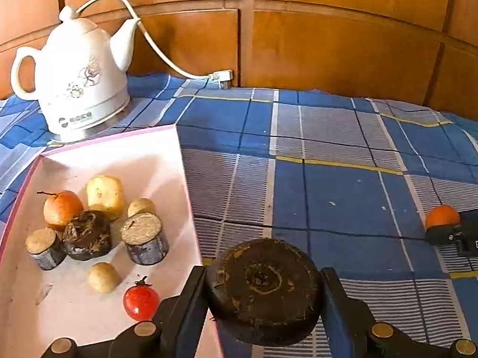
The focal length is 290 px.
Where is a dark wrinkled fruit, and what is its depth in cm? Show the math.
Pixel: (265, 286)
Edge pixels: (211, 292), (321, 292)
Size in pixels = 321 - 211 = 110 px
Actual size ≈ 4.0 cm
Distance = focal length · actual size / size in pixels = 290 · 4.0 / 110 = 10.5 cm
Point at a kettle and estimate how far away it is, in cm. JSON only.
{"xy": [79, 68], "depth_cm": 31.0}
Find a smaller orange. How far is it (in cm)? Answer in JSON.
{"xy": [443, 214], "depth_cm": 24.7}
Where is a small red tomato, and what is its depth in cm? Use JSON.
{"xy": [140, 299], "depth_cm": 17.2}
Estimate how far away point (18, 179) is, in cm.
28.8
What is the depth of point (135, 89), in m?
0.495
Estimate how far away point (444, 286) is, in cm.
21.9
